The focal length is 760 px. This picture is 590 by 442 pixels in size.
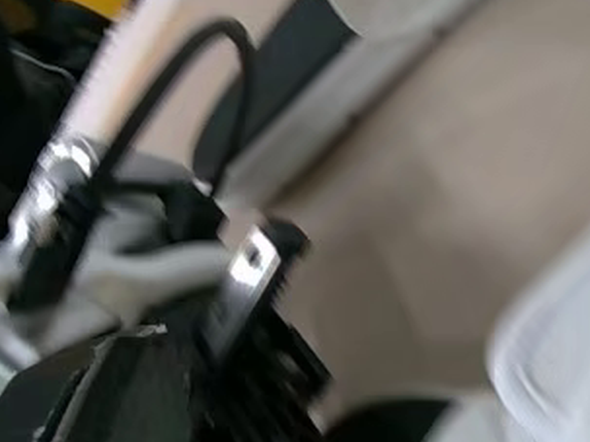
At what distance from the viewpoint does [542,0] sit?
250mm

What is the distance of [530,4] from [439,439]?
16.3cm

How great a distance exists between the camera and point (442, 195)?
24.9cm

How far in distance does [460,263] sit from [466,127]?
52 mm

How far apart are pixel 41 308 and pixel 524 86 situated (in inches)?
6.19

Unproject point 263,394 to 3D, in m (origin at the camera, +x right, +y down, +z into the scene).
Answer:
(-0.009, 0.049, 0.214)

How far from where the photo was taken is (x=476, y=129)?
249 millimetres

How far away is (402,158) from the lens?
0.277 meters

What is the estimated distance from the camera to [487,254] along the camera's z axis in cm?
21.8

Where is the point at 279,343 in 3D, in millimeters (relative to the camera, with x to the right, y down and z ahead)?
(-5, 38, 233)

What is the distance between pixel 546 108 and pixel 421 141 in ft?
0.180

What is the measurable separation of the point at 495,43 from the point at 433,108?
0.031 meters

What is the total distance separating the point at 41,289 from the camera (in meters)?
0.191

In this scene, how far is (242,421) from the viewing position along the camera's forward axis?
0.685 ft

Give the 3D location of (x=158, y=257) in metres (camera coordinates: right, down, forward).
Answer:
(-0.041, 0.011, 0.233)

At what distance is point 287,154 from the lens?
0.328m

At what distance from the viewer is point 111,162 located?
194 millimetres

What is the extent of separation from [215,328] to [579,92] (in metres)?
0.125
